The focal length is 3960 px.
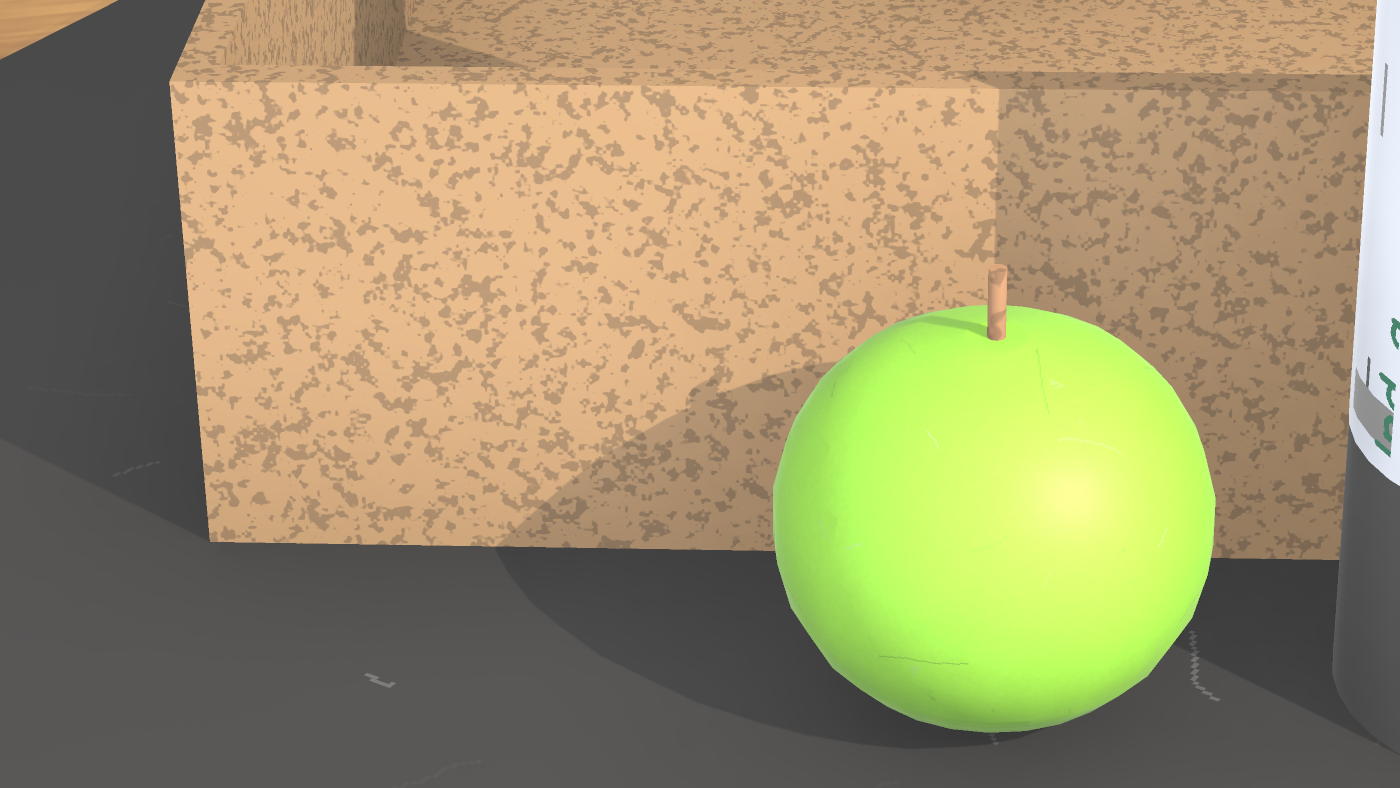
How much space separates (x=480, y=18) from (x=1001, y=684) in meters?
0.28

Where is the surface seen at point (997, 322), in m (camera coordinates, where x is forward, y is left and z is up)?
(0.524, -0.039, 0.009)

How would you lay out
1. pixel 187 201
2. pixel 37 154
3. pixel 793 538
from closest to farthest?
pixel 793 538, pixel 187 201, pixel 37 154

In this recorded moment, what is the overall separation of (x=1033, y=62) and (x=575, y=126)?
199mm

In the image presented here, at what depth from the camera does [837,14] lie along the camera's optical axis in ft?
2.49

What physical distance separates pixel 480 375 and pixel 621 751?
6.6cm

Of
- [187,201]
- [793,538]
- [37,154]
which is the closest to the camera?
[793,538]

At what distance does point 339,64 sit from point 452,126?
0.392 feet

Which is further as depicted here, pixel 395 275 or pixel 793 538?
pixel 395 275

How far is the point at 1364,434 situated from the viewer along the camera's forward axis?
527 millimetres

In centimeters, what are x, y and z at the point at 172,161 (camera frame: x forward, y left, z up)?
(71.1, 9.5, 4.2)

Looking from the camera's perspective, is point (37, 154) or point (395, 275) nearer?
point (395, 275)

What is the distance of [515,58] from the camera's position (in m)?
0.74

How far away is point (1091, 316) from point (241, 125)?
12.4 cm

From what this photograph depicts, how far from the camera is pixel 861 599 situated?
519 millimetres

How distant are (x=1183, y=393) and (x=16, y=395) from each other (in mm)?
190

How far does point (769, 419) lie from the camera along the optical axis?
1.891 ft

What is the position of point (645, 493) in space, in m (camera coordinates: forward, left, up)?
(0.584, 0.008, -0.015)

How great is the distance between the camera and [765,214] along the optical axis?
56.1cm

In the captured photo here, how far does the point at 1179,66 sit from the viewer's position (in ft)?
2.41

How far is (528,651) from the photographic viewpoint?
563mm

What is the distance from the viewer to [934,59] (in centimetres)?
73.8

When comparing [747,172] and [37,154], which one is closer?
[747,172]
